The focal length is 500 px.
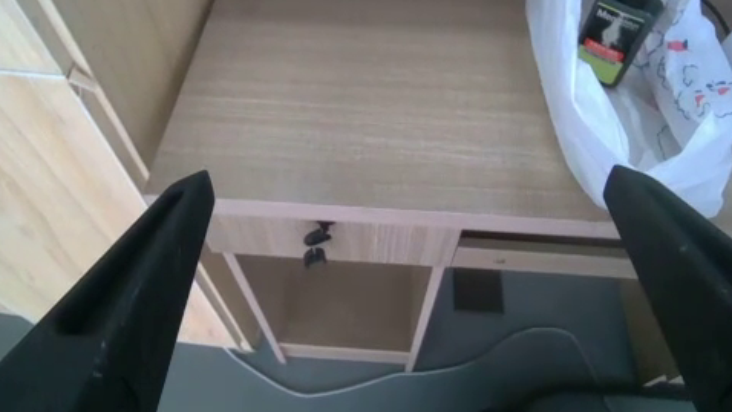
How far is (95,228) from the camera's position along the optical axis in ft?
2.131

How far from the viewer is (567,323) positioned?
1.167 meters

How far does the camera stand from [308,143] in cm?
52.6

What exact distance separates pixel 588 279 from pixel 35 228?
3.735 feet

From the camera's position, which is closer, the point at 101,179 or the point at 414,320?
the point at 101,179

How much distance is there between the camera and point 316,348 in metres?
1.018

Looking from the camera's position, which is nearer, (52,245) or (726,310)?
(726,310)

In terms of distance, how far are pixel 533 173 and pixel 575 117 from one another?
100 millimetres

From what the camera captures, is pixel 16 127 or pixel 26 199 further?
pixel 26 199

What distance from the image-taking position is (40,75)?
42.4cm

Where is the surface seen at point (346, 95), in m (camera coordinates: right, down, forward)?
(-0.022, -0.121, 0.564)

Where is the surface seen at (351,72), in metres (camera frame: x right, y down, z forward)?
(-0.017, -0.152, 0.584)

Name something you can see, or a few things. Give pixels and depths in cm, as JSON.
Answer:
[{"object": "pump bottle", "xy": [622, 23], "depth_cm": 51.9}, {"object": "bag", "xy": [636, 92], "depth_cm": 57.5}]

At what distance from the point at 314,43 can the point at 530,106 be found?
10.34 inches

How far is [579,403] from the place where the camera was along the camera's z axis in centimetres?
107.1

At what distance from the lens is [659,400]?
107.6 centimetres

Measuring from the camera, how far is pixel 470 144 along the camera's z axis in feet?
1.742

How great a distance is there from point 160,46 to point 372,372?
802 millimetres
